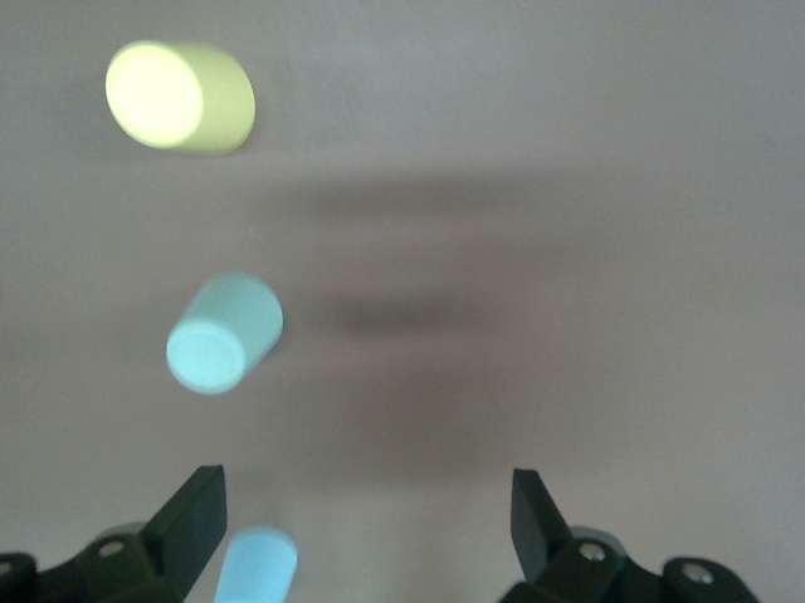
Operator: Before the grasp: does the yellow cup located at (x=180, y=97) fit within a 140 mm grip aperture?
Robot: Yes.
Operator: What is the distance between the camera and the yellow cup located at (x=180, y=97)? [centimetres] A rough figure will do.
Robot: The depth is 28 cm.
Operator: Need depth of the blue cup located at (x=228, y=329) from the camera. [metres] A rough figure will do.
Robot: Estimated at 0.34 m.
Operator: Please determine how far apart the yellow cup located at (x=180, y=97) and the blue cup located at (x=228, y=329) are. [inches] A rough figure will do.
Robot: approx 6 in
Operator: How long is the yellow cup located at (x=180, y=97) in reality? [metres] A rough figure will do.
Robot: Approximately 0.10 m.
